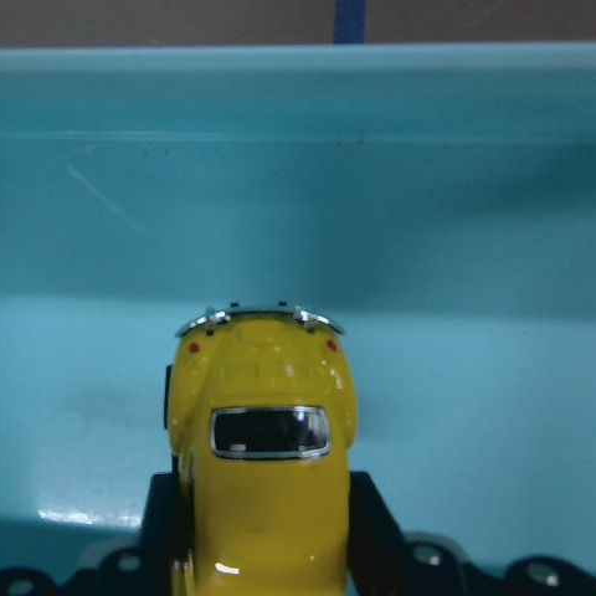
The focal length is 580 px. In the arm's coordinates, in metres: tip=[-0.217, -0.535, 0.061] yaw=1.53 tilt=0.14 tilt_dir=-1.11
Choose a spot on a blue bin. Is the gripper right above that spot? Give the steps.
Blue bin: pixel (31, 211)
Where the gripper would land: (260, 507)
Offset right in the picture ≈ -0.088 m
Offset up in the picture ≈ 0.081 m
Picture right, in the arm's axes = (cos(yaw), sin(yaw)) = (cos(1.53), sin(1.53)) = (0.041, 0.999)
Picture up, in the arm's axes = (-sin(yaw), cos(yaw)) = (-0.999, 0.041)
Move = offset right × picture right + offset up × picture up = -0.088 × (0.041, 0.999) + 0.081 × (-0.999, 0.041) = (-0.085, -0.085) m
Target = tip + move = (-0.217, -0.535) + (-0.085, -0.085) = (-0.302, -0.620) m
Length of the move = √((-0.085)² + (-0.085)²) = 0.120 m
Lined up (within 0.02 m)? 0.120 ≥ 0.02, so no
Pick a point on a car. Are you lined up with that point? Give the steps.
Car: pixel (262, 410)
Where the gripper would land: (260, 507)
Offset right in the picture ≈ 0.002 m
Offset up in the picture ≈ 0.038 m
Picture right, in the arm's axes = (cos(yaw), sin(yaw)) = (cos(1.53), sin(1.53)) = (0.041, 0.999)
Picture up, in the arm's axes = (-sin(yaw), cos(yaw)) = (-0.999, 0.041)
Move = offset right × picture right + offset up × picture up = 0.002 × (0.041, 0.999) + 0.038 × (-0.999, 0.041) = (-0.038, 0.004) m
Target = tip + move = (-0.217, -0.535) + (-0.038, 0.004) = (-0.255, -0.531) m
Length of the move = √((-0.038)² + 0.004²) = 0.038 m
Lined up (within 0.02 m)? 0.038 ≥ 0.02, so no
